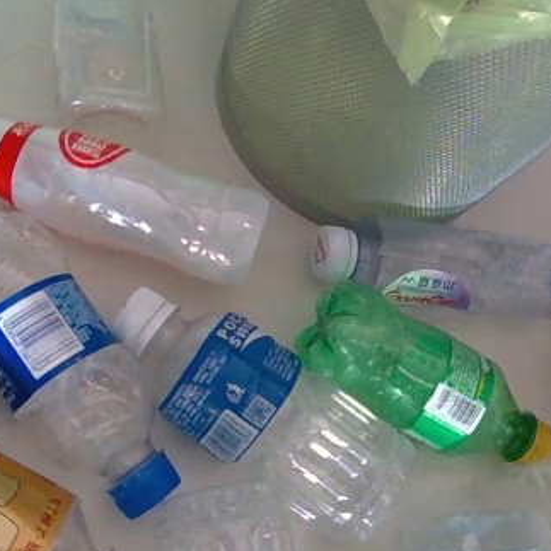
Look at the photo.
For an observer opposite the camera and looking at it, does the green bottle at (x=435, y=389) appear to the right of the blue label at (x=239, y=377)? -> no
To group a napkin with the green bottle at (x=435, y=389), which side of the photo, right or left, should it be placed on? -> right
